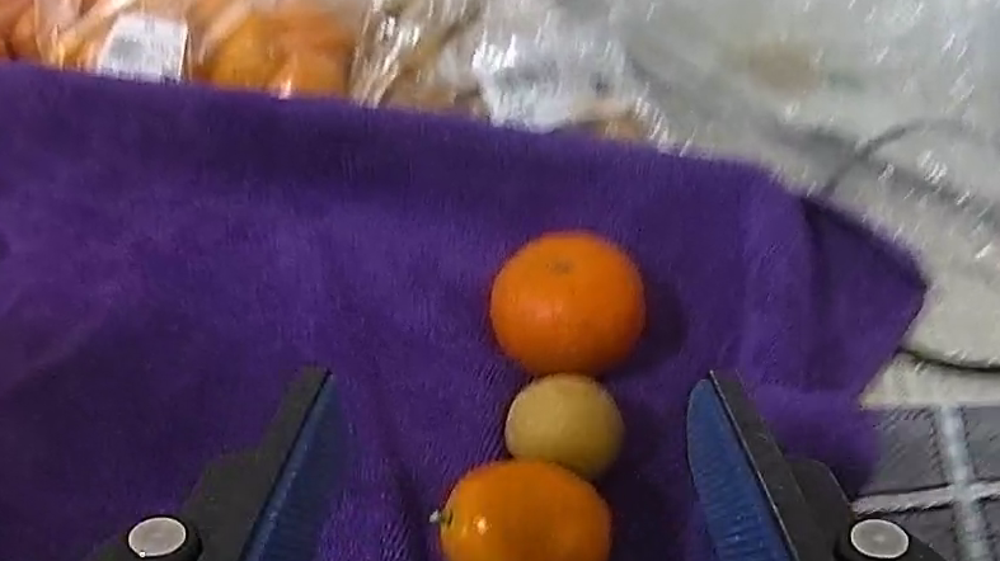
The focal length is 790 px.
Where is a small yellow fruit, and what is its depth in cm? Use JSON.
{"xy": [563, 425], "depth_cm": 17.0}
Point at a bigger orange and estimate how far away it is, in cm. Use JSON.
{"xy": [569, 303], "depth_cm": 19.6}
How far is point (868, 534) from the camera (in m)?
0.072
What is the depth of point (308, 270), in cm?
24.0
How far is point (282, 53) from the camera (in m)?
0.307
